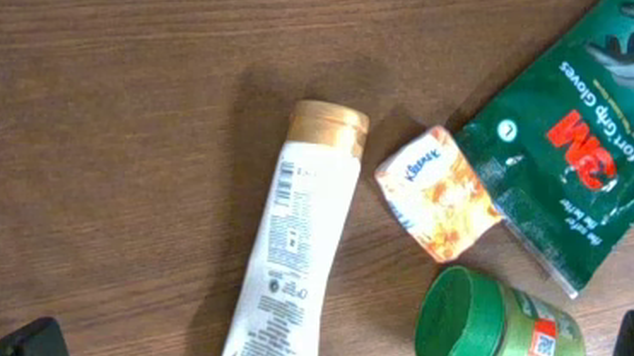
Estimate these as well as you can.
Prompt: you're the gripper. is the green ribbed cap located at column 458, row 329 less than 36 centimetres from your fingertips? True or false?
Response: true

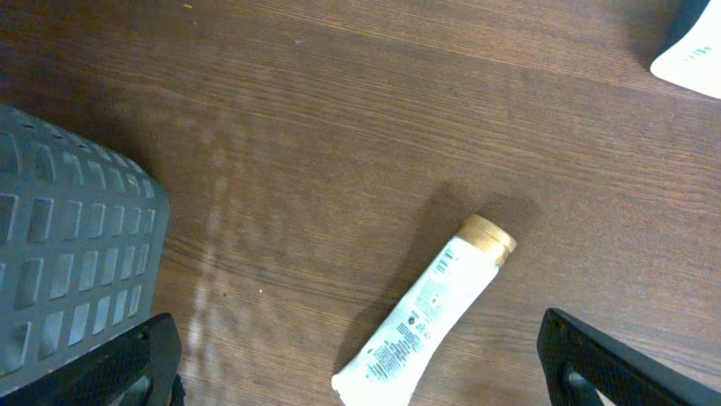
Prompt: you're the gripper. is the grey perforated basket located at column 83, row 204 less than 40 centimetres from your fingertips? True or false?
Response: true

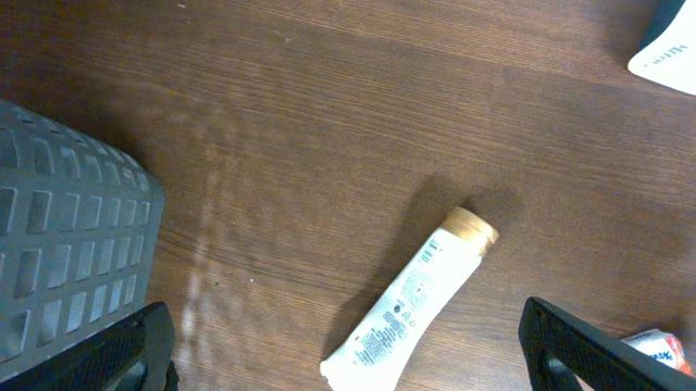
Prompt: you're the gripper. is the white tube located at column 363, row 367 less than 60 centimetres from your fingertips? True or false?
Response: true

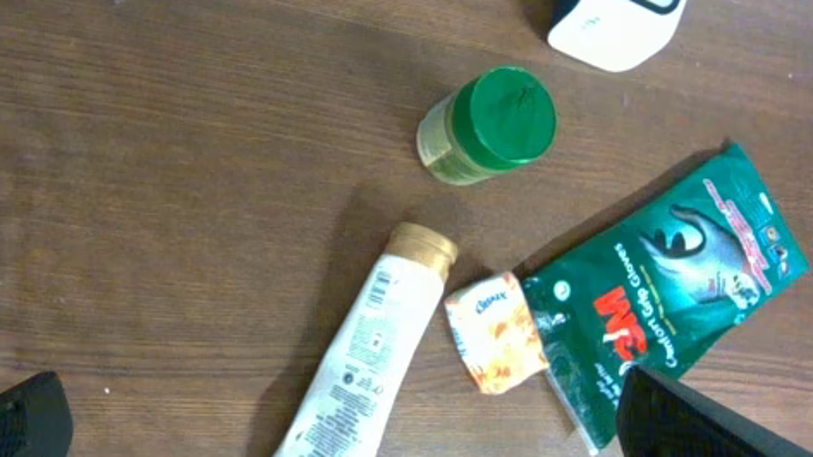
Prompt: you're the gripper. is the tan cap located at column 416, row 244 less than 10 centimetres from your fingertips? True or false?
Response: false

